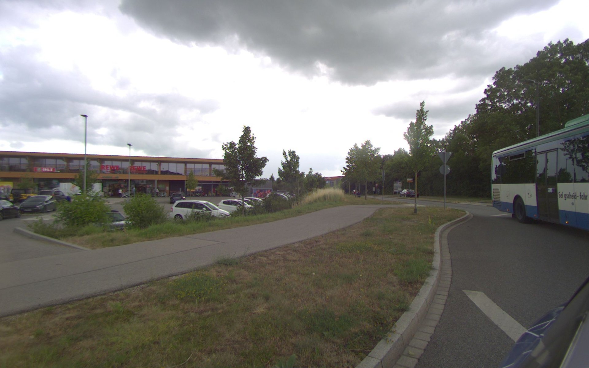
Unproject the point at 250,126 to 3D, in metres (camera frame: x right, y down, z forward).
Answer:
(-2.52, -3.26, 19.11)

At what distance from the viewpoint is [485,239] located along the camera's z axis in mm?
8093

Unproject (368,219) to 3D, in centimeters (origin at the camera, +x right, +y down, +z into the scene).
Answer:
(303, 146, 1177)

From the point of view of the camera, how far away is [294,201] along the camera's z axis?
24.5 meters

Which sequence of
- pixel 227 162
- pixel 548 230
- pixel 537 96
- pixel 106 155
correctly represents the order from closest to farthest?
pixel 548 230
pixel 227 162
pixel 537 96
pixel 106 155

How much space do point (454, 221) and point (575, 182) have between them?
380cm

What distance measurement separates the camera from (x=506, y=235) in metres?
8.46

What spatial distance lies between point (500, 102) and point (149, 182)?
60.5 m

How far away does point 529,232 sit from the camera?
8904 millimetres

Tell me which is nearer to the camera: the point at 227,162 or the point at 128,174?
the point at 227,162

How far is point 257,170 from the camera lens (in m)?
18.9

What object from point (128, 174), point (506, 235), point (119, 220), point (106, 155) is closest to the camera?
point (506, 235)

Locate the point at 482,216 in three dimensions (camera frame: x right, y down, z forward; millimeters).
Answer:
(8800, 1573, 13975)

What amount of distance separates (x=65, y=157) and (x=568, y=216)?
73874 millimetres

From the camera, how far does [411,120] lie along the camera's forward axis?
14.7 meters

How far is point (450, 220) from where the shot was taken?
11329 mm

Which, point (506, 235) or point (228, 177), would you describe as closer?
point (506, 235)

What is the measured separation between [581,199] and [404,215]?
5.91 metres

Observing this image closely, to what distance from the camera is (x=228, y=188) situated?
18.8 metres

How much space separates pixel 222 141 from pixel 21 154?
5982cm

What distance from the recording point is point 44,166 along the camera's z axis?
60075 mm

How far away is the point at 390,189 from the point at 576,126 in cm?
7386

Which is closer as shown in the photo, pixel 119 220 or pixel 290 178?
pixel 119 220
